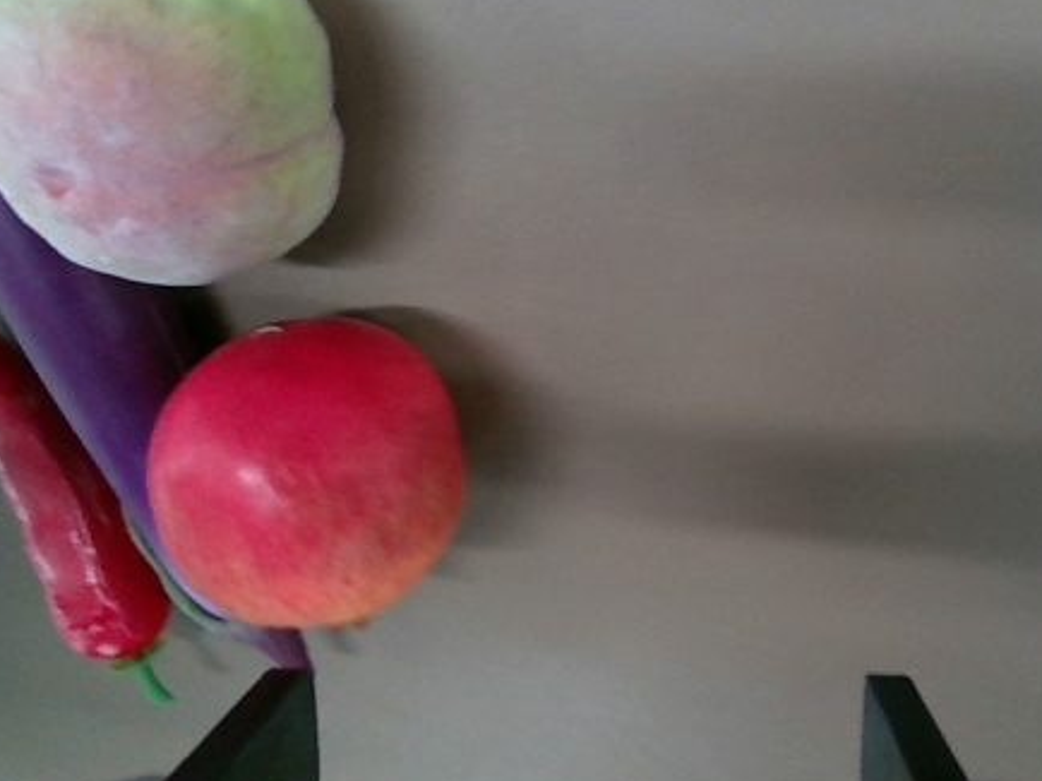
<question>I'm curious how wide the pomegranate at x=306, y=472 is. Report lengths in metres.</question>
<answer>About 0.074 m.</answer>
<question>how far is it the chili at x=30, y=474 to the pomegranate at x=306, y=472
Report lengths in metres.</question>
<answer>About 0.132 m.</answer>
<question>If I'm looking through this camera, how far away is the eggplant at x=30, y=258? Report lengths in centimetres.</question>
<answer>About 23.0 cm.</answer>
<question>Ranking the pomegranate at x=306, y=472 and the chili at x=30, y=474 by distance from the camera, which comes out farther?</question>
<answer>The chili.</answer>
